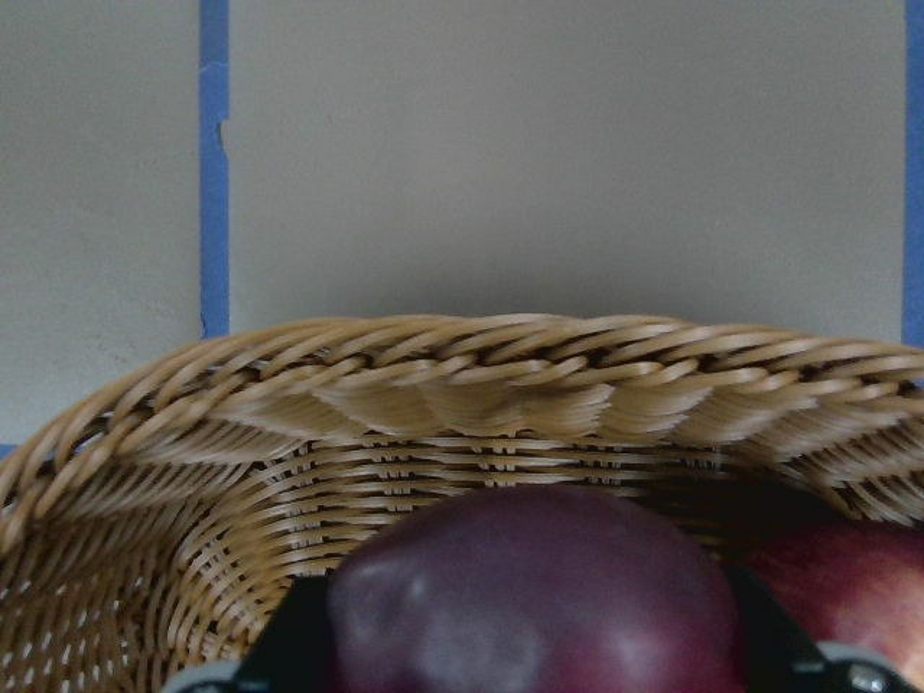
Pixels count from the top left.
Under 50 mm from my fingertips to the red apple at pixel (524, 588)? Yes.
